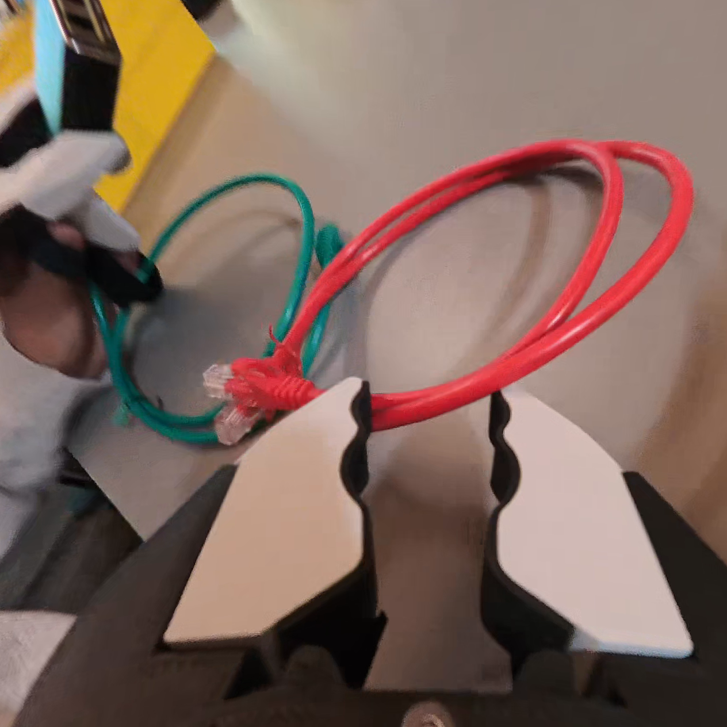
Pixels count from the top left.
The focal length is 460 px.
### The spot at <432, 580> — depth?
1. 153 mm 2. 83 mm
1

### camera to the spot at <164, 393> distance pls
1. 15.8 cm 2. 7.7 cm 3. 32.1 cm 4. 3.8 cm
3

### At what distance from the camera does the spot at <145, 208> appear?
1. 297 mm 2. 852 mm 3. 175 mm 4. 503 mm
4

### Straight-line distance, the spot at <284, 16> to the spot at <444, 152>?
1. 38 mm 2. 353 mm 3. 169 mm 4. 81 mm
2

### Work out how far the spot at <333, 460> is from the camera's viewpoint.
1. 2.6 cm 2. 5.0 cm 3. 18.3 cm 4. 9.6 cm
4

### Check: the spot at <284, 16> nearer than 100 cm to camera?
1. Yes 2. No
1

